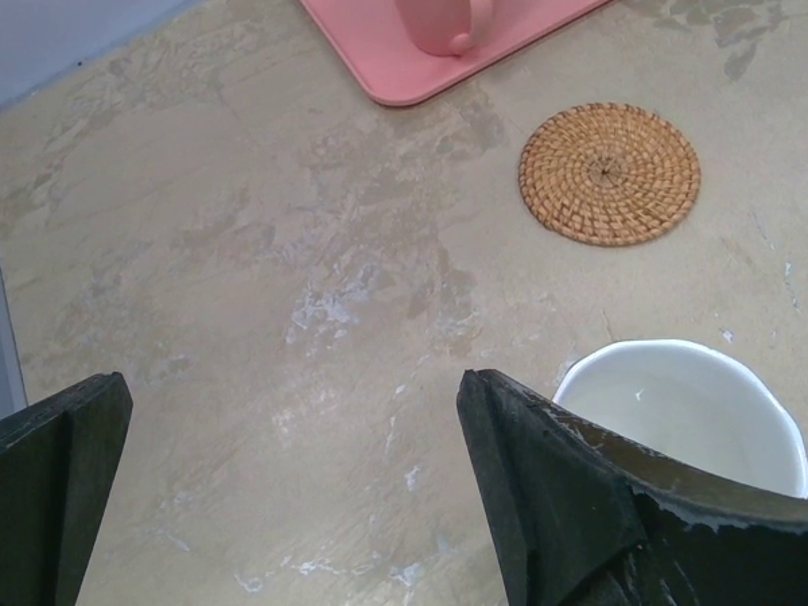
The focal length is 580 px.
Would turning the camera right reduce the error in centring the cup? Yes.
Relative to the tan coaster seen at x=609, y=162, is the camera's pointing error a leftward one? Yes.
Would someone who claims the cup lies left of the image centre be mistaken? Yes.
